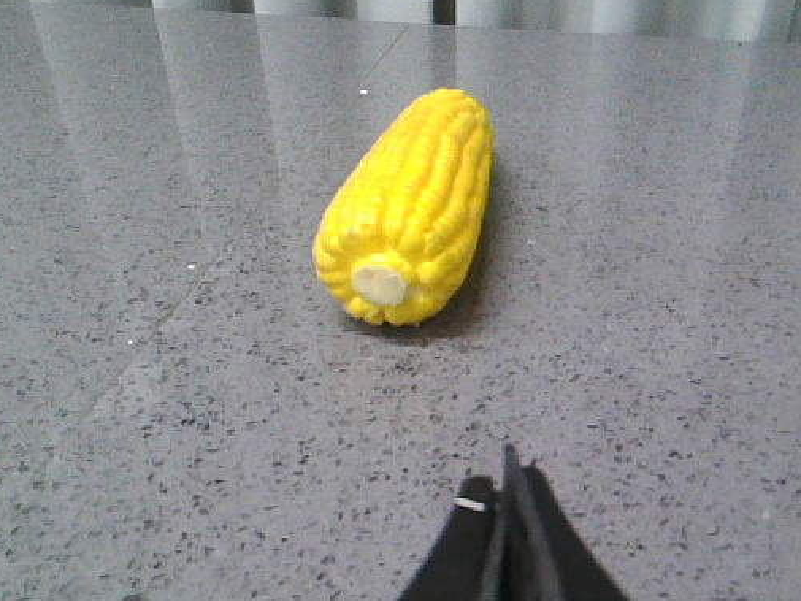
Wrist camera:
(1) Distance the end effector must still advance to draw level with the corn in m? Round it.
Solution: 0.14 m
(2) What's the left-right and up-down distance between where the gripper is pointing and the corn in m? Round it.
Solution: left: 0.03 m, then up: 0.02 m
